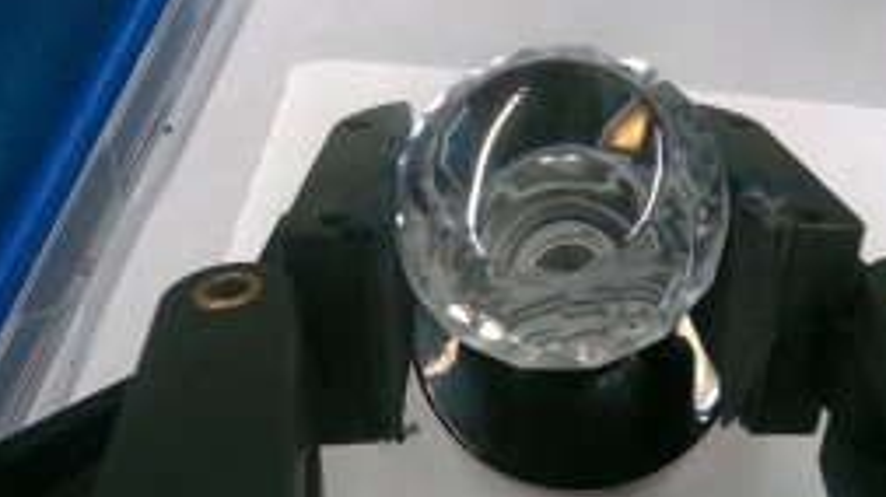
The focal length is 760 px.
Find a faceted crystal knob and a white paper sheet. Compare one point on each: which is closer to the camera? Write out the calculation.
Faceted crystal knob: pixel (562, 204), depth ≈ 9.8 cm
White paper sheet: pixel (884, 183), depth ≈ 13.9 cm
Compare the depths: 9.8 < 13.9
Closer to the camera: faceted crystal knob
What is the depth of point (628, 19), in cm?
15.8
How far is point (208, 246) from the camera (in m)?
0.147
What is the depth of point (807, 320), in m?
0.084
